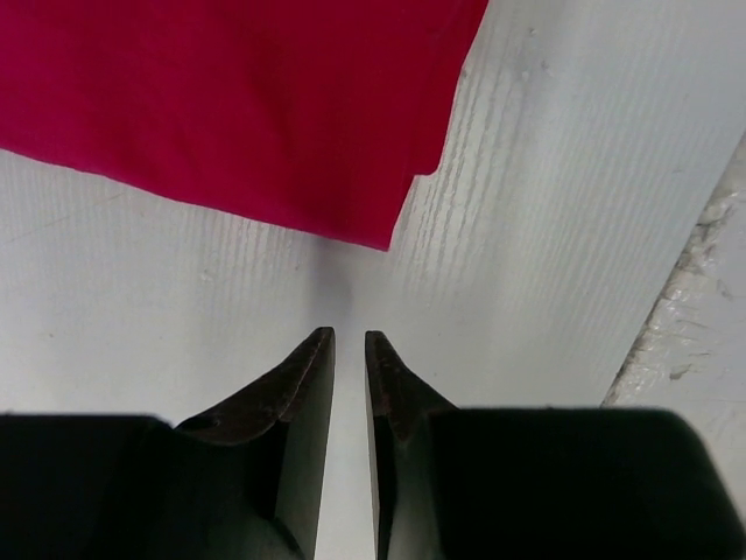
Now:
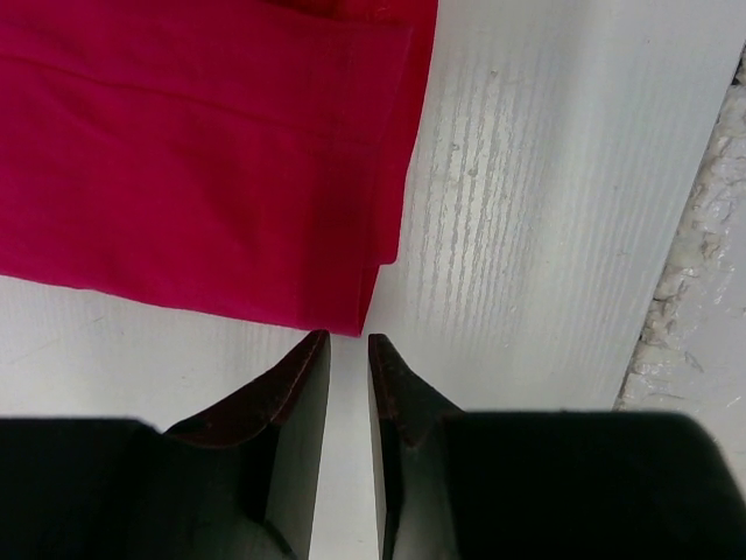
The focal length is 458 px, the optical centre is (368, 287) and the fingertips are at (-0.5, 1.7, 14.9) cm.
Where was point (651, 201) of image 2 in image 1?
[717, 115]
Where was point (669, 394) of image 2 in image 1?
[694, 322]
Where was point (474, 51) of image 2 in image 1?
out of view
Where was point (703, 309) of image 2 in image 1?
[743, 236]
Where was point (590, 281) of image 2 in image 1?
[640, 197]
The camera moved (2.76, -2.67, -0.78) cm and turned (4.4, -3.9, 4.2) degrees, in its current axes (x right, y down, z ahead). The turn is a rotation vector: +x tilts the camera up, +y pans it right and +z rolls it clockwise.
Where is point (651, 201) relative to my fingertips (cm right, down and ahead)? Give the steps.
Same point in image 1: (717, 115)
Lens distortion: small
Corrected for the turn = (717, 115) rotated by (-4.4, 3.9, -4.2) degrees = (745, 119)
Disparity in x = 745 - 651 = 94 px
Pixels from centre = 745 - 368 = 377 px
Depth = (focal length · move right - pixels from centre · move ahead) / disparity = (458 · 2.76 - 377 · (-0.78)) / 94 = (1264.08 - (-294.06)) / 94 = 1558.14 / 94 = 16.6 cm
Right of the camera ≈ 10.5 cm
Down from the camera ≈ -3.1 cm
Offset = (right, down, depth) - fingertips = (10.5, -3.1, 16.6) - (-0.5, 1.7, 14.9) = (11.0, -4.8, 1.7) cm
Would the fingertips close on that exact spot? no
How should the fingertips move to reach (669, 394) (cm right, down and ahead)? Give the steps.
Same point in image 1: (694, 322)
Lens distortion: small
Corrected for the turn = (694, 322) rotated by (-4.4, 3.9, -4.2) degrees = (749, 334)
Disparity in x = 749 - 669 = 80 px
Pixels from centre = 749 - 368 = 381 px
Depth = (focal length · move right - pixels from centre · move ahead) / disparity = (458 · 2.76 - 381 · (-0.78)) / 80 = (1264.08 - (-297.18)) / 80 = 1561.26 / 80 = 19.5 cm
Right of the camera ≈ 13.1 cm
Down from the camera ≈ 4.7 cm
Offset = (right, down, depth) - fingertips = (13.1, 4.7, 19.5) - (-0.5, 1.7, 14.9) = (13.6, 3.0, 4.6) cm
Would the fingertips close on that exact spot? no
